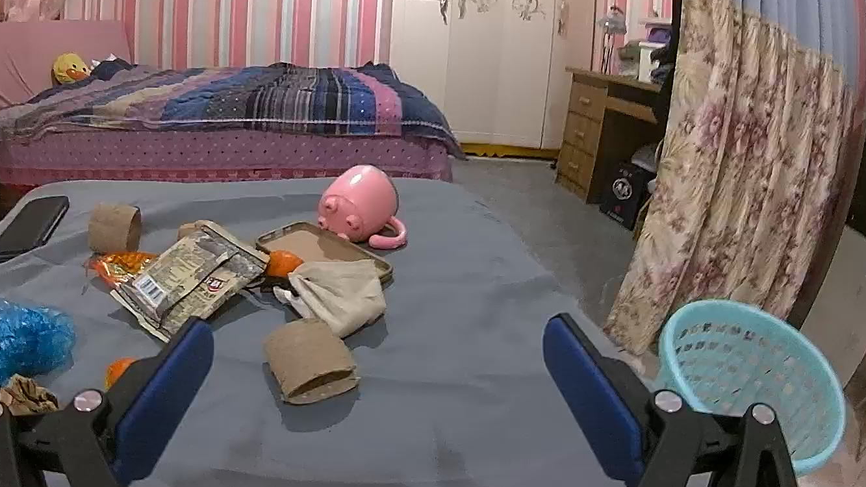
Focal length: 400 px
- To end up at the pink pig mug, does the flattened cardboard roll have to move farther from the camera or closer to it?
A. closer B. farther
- B
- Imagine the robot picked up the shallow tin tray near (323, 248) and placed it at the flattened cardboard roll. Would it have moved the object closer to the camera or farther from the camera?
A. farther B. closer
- B
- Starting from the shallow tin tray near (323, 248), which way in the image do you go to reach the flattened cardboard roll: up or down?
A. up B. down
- B
